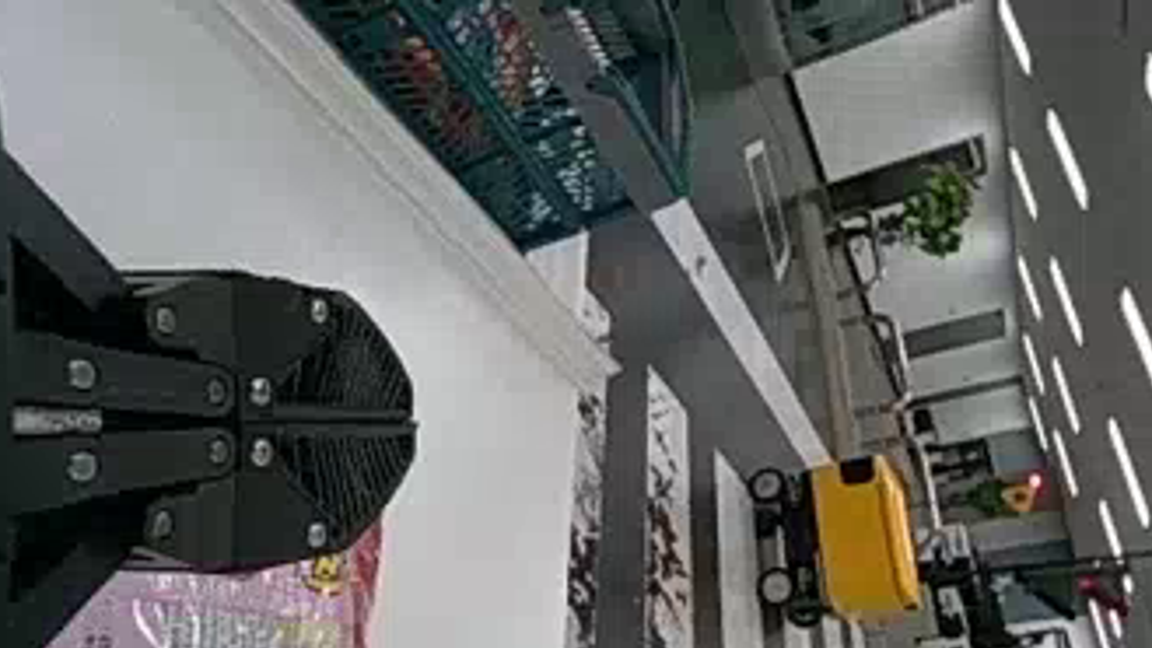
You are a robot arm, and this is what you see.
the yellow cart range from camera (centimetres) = 369
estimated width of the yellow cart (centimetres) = 60
